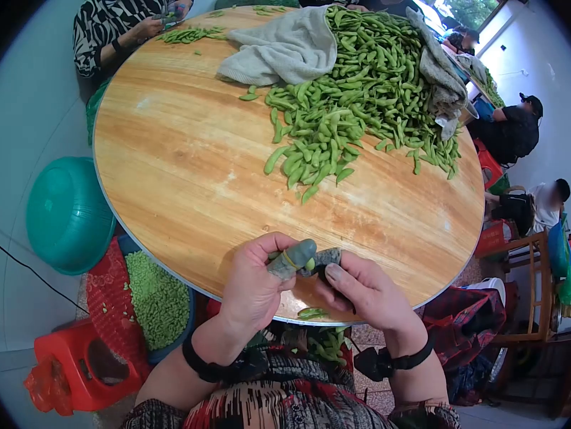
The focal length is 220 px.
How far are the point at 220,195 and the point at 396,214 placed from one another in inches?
11.66

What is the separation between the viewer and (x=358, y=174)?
36.3cm

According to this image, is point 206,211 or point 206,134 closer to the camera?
point 206,211

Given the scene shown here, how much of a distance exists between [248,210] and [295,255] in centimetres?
12.5

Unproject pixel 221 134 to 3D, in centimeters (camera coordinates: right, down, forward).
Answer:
(-10.6, -13.5, 34.0)

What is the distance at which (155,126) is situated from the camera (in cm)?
31.9

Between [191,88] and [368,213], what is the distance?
0.416 metres

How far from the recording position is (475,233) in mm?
397

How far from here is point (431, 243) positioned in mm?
356

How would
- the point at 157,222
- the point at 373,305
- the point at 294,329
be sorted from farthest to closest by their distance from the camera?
the point at 294,329, the point at 157,222, the point at 373,305

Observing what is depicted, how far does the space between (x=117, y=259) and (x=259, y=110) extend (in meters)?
0.649

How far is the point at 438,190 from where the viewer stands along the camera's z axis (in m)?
0.404

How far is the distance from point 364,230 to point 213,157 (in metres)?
0.264

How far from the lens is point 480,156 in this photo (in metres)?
1.160

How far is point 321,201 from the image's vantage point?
330 mm

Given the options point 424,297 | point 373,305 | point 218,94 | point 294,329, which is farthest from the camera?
point 294,329

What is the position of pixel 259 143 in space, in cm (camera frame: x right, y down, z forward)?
(-4.2, -11.7, 34.6)

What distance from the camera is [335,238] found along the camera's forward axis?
31.5 centimetres

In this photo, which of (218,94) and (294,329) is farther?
(294,329)

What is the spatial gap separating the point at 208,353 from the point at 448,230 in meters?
0.487

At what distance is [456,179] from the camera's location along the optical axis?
0.438 m

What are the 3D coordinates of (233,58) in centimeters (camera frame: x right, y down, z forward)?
(-10.6, -32.0, 35.5)

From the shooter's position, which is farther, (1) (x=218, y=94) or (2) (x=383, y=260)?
(1) (x=218, y=94)
